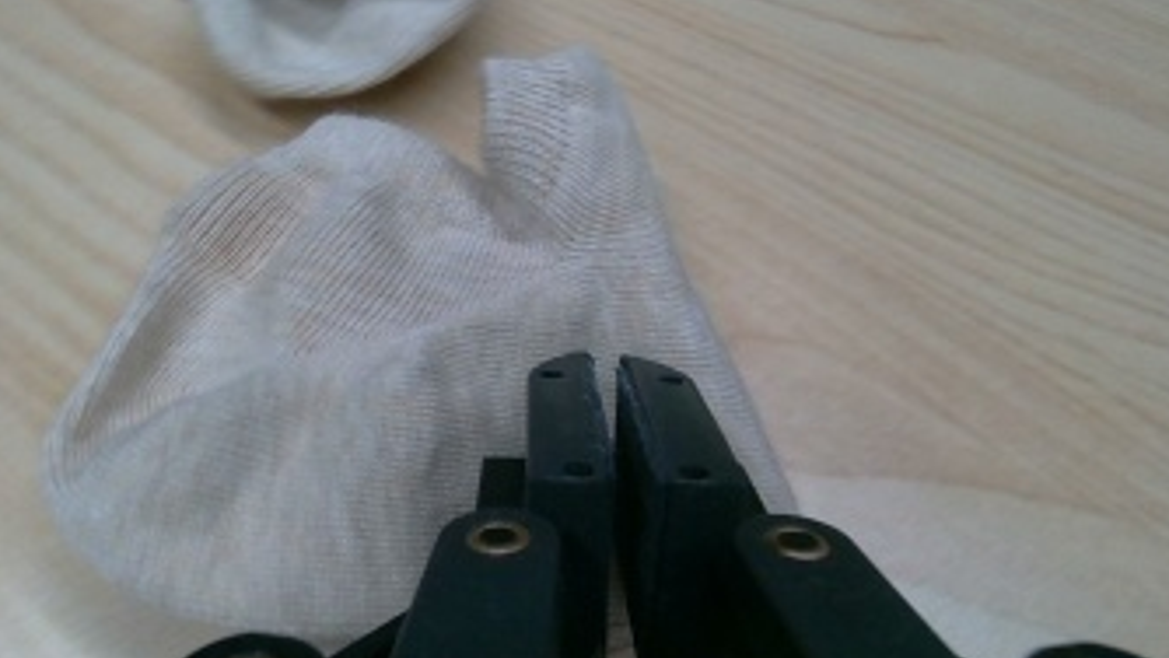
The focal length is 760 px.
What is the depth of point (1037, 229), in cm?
14.7
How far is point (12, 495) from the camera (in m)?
0.109
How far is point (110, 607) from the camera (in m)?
0.102
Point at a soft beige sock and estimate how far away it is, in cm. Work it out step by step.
Pixel: (299, 400)
Edges: (48, 486), (680, 271)
Apparent span = √((680 - 48)² + (486 - 271)²) = 668 px
Actual span ≈ 9.3 cm
Depth = focal length · actual span / apparent span = 760 · 9.3 / 668 = 10.6 cm
